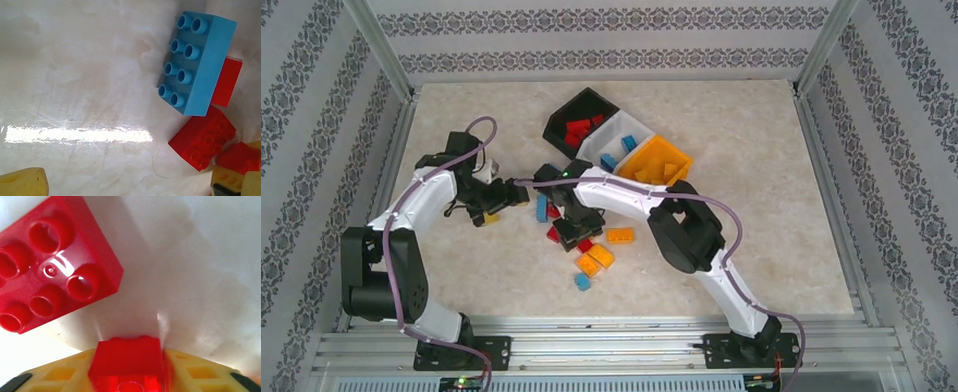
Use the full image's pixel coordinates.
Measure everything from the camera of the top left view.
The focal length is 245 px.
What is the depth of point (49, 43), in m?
0.14
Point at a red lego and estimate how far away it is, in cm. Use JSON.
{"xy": [202, 139], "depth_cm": 19.0}
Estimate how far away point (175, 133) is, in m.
0.20
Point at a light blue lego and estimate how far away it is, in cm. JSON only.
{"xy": [197, 62], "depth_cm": 14.9}
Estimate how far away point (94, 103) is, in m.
0.16
